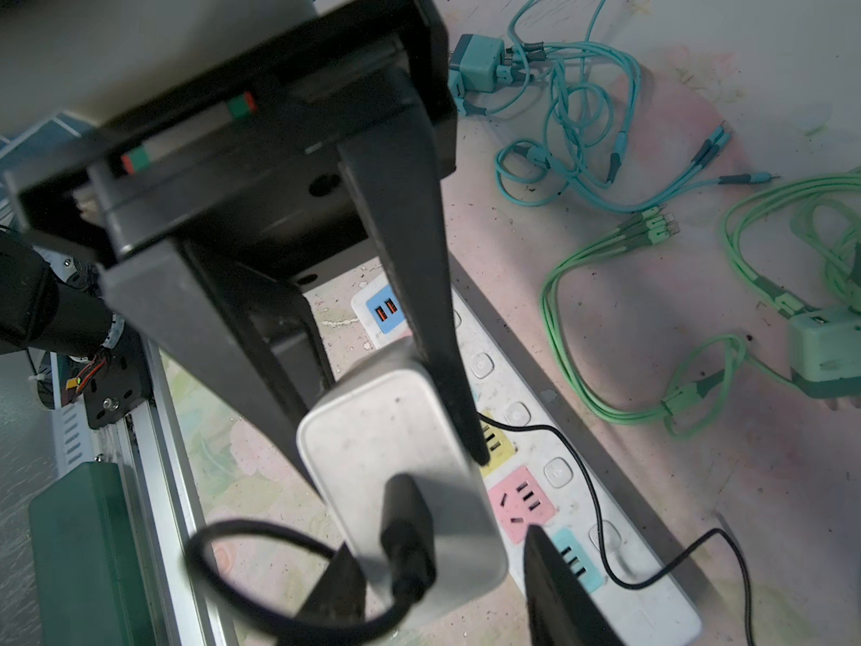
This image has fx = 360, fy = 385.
(1) Which way, left or right, should the view swing so the shot moves off the white adapter @ 375,432 and onto the power strip @ 534,481?
Solution: right
(2) If both were the same real size, which would look smaller in the photo: the power strip @ 534,481 or the white adapter @ 375,432?
Solution: the power strip
(3) Moving the white adapter @ 375,432 and the power strip @ 534,481 only sideways so that one eclipses the other as seen from the camera, which gets eclipsed, the white adapter @ 375,432 or the power strip @ 534,481?
Solution: the power strip
(4) If the arm must grab whichever item is horizontally nearer the left edge of the image, which does it take, the white adapter @ 375,432 or the power strip @ 534,481?
Solution: the white adapter
